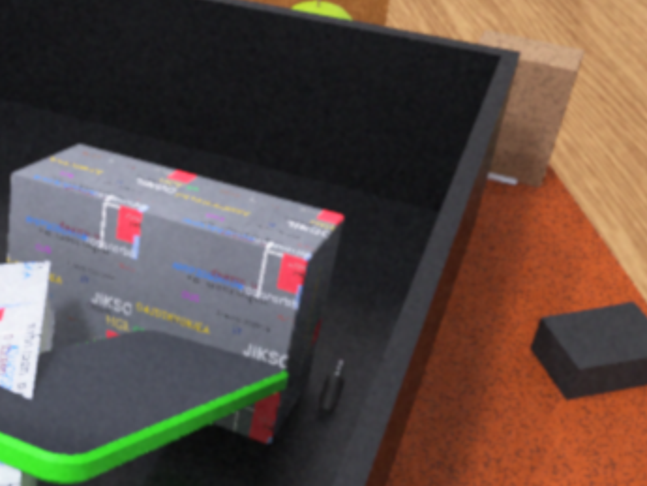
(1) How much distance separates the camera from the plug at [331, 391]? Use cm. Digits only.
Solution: 44.0
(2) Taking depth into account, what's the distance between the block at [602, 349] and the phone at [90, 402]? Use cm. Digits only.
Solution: 28.9
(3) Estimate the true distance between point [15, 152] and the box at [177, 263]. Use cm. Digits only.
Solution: 26.9
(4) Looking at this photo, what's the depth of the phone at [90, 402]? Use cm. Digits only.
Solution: 27.3
